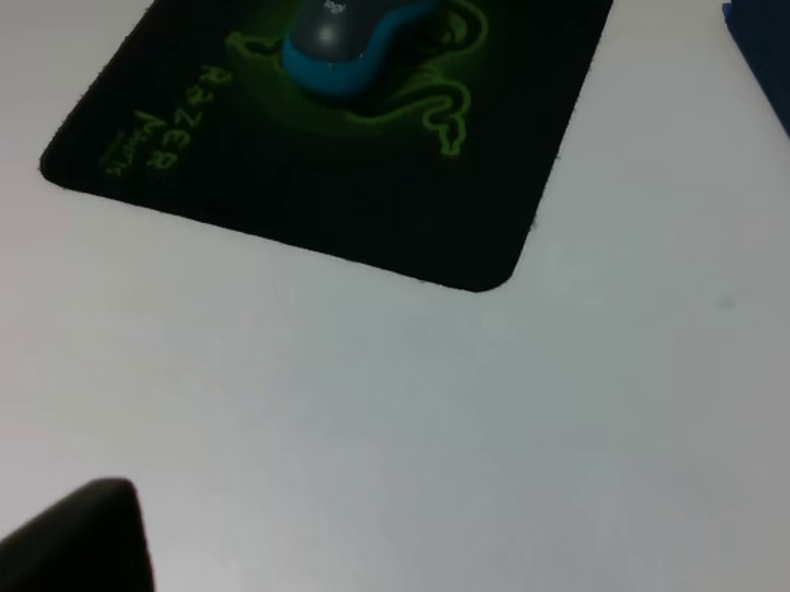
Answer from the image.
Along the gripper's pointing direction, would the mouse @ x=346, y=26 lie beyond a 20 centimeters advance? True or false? true
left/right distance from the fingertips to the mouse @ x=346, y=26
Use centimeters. left 7.1 centimeters
